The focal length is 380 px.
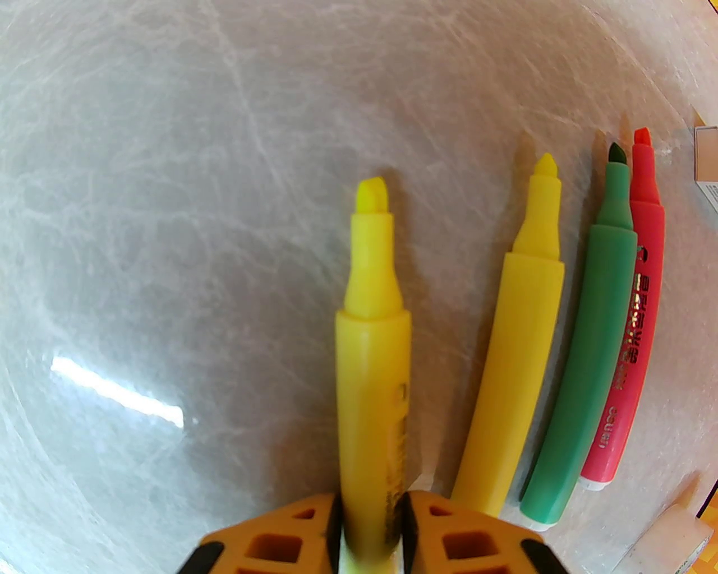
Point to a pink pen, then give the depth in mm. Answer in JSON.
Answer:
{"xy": [639, 291], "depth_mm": 86}

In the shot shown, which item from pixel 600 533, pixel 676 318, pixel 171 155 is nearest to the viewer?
pixel 171 155

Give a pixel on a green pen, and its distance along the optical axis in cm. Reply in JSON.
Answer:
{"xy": [594, 313], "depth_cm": 8.6}

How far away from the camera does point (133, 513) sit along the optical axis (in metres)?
0.078

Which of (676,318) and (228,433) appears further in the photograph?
(676,318)

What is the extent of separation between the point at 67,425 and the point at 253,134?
0.280 feet

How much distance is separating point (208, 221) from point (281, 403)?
0.042m

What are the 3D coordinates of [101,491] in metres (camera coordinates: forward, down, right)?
(0.075, 0.051, -0.073)

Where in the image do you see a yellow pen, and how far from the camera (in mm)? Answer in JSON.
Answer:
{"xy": [370, 336], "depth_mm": 68}

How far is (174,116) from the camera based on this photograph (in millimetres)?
63

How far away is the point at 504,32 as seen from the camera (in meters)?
0.074

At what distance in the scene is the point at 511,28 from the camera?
0.074m

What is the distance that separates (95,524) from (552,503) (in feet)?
0.465

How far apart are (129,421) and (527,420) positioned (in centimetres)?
9.6

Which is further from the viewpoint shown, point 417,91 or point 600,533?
point 600,533

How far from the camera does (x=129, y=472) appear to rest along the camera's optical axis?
0.249ft

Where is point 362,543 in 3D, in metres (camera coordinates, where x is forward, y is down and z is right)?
(0.079, 0.058, 0.000)

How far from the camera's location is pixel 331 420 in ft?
0.278

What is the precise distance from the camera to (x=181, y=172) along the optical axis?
2.61 inches

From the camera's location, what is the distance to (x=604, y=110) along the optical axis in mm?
85
